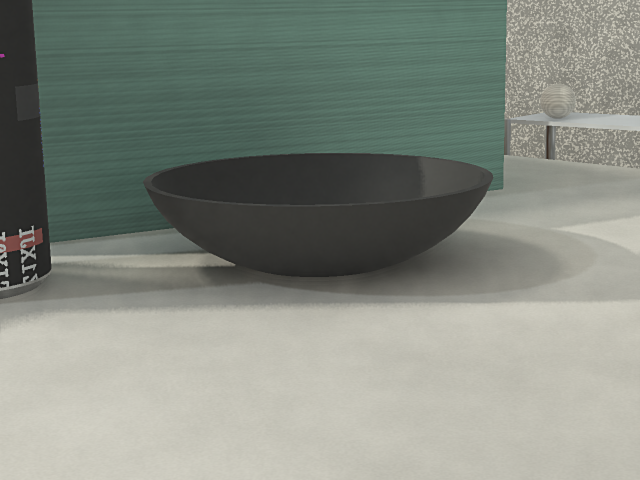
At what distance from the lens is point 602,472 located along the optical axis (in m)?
0.22

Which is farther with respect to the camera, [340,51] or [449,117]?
[449,117]

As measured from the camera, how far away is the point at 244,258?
0.37 meters

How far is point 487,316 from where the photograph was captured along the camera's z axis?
0.33 metres

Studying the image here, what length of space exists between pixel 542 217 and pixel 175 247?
17.1cm

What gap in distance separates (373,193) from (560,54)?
8.552 feet

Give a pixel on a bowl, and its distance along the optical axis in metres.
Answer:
(318, 227), 0.345 metres

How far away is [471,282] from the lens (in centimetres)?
37.2

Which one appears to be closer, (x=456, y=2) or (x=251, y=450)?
(x=251, y=450)

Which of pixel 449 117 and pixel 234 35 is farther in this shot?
pixel 449 117

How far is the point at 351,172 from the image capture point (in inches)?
18.28

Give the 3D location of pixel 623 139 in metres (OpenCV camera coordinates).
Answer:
(0.826, -0.273, 2.856)

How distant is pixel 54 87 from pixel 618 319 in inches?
9.83

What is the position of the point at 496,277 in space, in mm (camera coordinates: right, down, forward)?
(64, 14, 378)

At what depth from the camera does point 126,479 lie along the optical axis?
0.717 ft

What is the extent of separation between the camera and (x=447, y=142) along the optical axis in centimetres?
54.2

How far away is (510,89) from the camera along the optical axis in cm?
305.1
